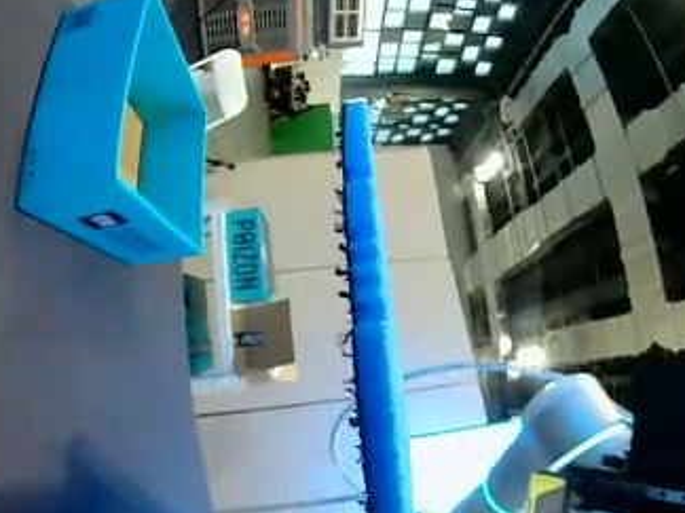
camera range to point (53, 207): 44 cm
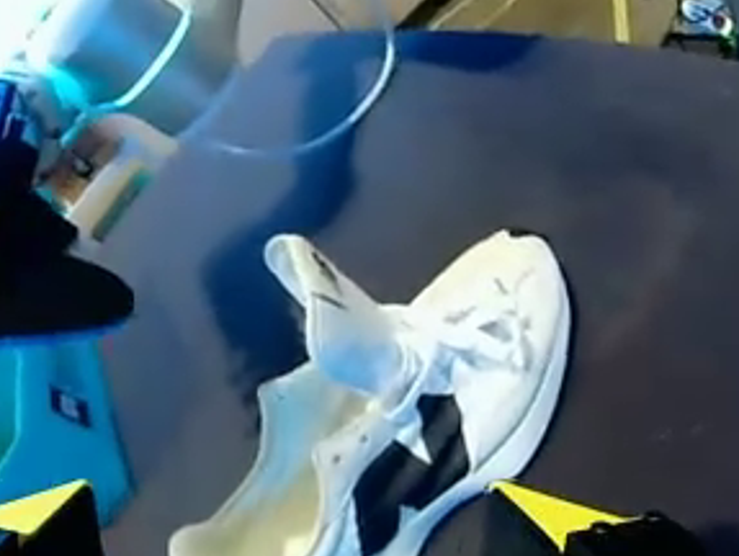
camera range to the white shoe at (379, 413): 26 cm
